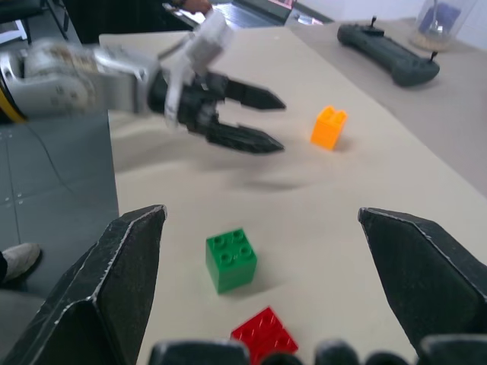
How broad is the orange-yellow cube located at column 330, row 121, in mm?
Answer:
30 millimetres
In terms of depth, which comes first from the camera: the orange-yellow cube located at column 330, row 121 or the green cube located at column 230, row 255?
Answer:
the green cube
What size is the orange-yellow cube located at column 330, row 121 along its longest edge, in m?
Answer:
0.045 metres
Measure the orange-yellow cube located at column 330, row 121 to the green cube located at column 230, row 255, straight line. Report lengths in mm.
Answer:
220 millimetres
